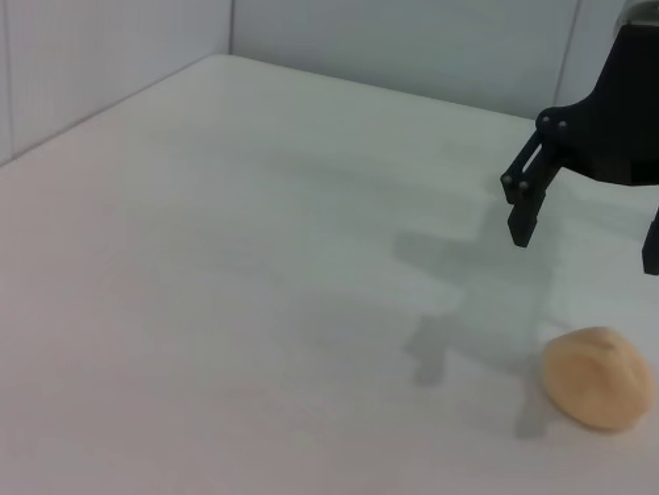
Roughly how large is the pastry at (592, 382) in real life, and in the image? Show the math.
True span ≈ 5.3 cm
Edges: (561, 411), (633, 345)
Apparent span = √((633 − 561)² + (411 − 345)²) = 98 px
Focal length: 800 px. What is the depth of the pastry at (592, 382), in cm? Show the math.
Depth = focal length × true span ÷ apparent span = 800 × 5.3 ÷ 98 = 43.3 cm
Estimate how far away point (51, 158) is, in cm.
61.5
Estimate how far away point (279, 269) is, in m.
0.527
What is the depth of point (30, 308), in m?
0.449
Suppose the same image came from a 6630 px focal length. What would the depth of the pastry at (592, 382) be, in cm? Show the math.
Depth = focal length × true span ÷ apparent span = 6630 × 5.3 ÷ 98 = 358.6 cm
